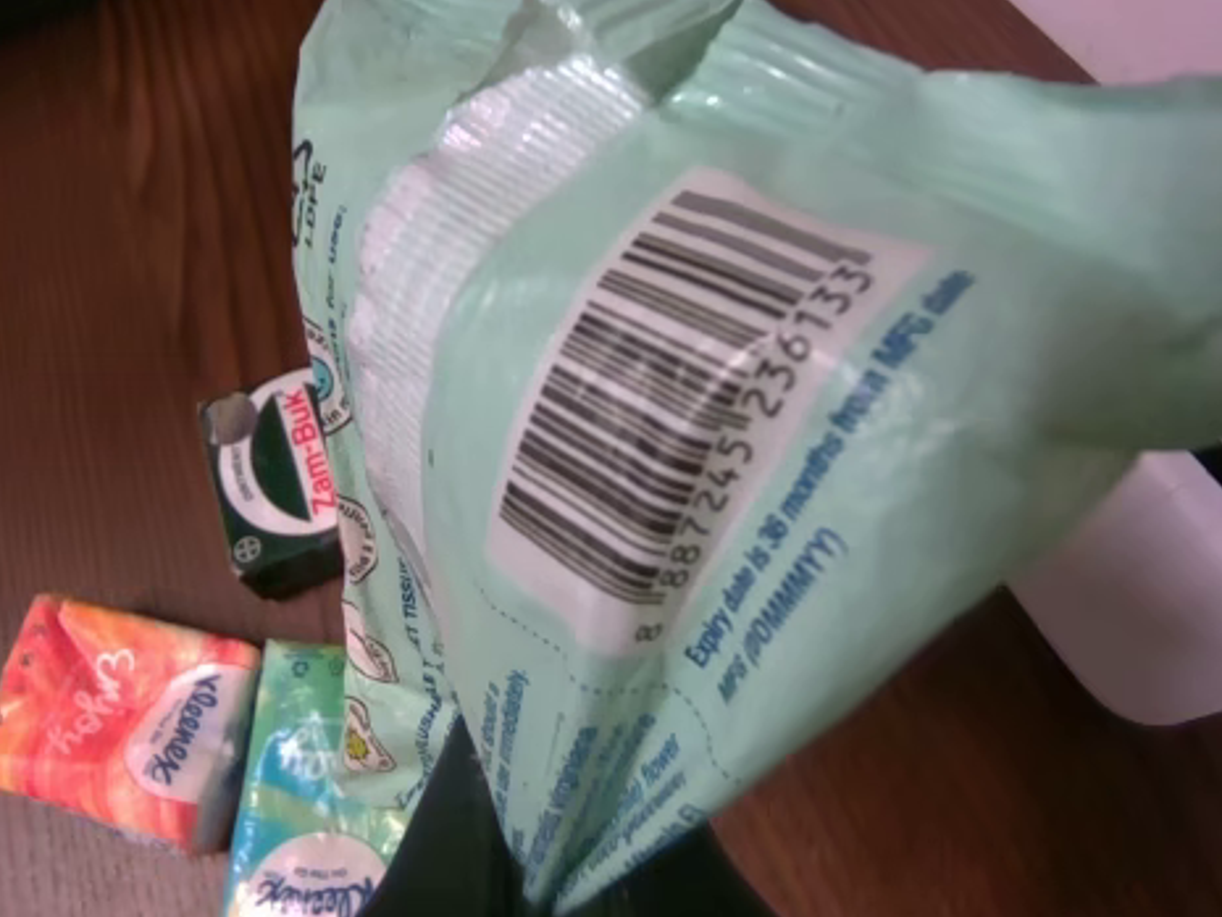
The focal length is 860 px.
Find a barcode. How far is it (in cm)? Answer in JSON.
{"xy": [671, 369], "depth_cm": 5.9}
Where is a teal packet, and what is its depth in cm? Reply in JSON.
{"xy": [776, 300], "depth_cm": 5.8}
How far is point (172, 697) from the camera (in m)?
0.228
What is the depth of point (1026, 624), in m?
0.238
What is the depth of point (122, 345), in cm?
31.6
